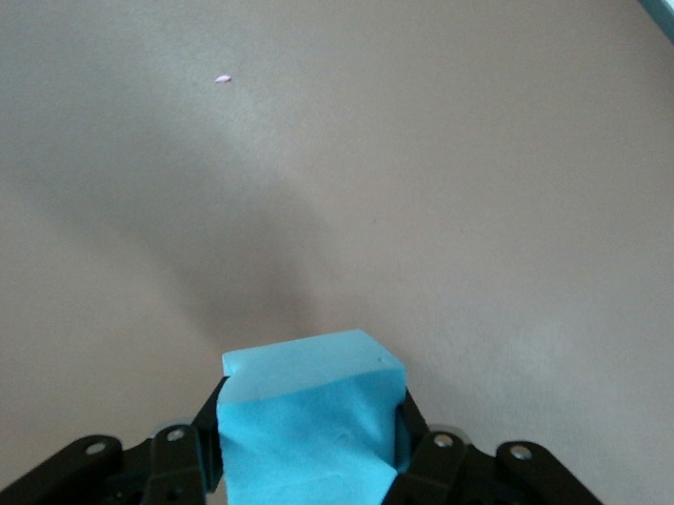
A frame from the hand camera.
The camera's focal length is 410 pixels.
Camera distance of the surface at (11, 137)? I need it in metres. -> about 0.24 m
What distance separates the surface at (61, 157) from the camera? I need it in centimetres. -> about 24 cm
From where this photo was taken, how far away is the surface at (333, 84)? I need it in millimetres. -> about 243 mm
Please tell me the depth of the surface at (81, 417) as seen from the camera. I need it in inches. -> about 10 in
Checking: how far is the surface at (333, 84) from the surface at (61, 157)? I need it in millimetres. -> about 170 mm
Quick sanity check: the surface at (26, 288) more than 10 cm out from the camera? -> yep
